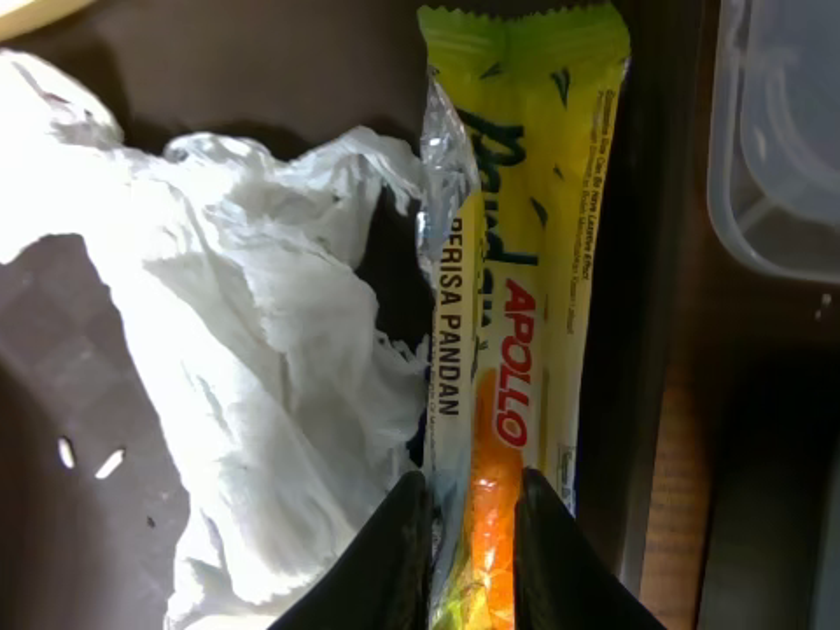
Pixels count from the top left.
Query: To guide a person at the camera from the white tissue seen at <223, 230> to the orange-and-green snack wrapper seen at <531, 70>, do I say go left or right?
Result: right
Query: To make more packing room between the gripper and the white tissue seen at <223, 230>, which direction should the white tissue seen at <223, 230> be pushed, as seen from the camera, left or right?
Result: left
